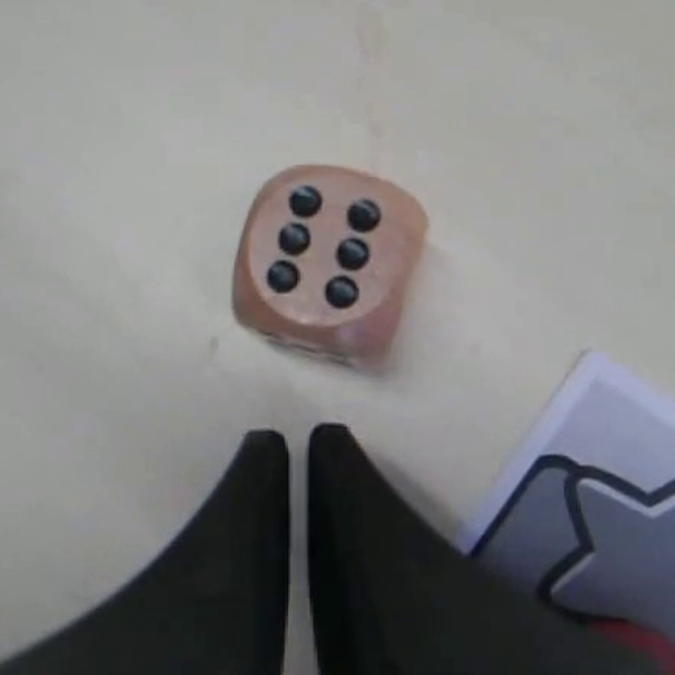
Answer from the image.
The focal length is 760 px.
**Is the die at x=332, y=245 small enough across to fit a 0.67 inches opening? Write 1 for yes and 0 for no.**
0

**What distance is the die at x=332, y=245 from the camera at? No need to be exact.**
about 5 inches

